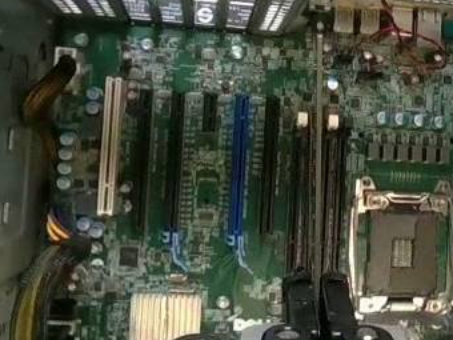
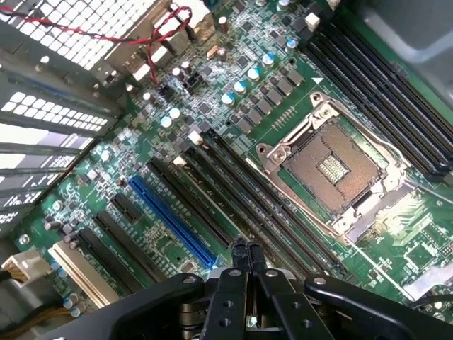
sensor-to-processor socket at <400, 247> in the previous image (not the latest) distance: 35.1cm
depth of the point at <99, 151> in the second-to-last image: 34.2cm
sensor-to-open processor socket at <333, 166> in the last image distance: 20.7cm
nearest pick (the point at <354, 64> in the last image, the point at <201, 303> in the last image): The point at <201, 303> in the last image
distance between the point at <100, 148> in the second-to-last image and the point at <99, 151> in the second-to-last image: 0.2cm
